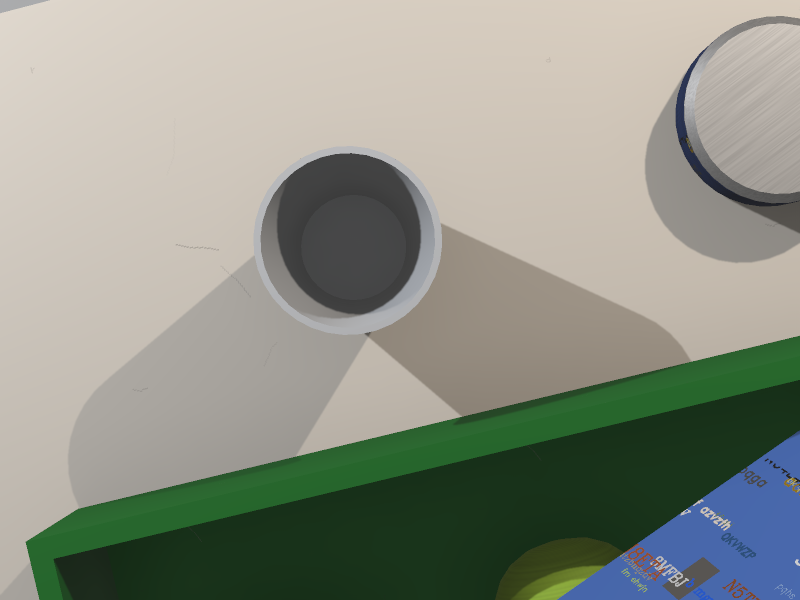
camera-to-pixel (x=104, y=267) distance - 86.0 centimeters
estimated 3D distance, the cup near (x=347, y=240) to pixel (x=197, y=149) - 8.3 centimeters
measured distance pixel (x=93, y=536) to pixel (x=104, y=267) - 16.4 centimeters
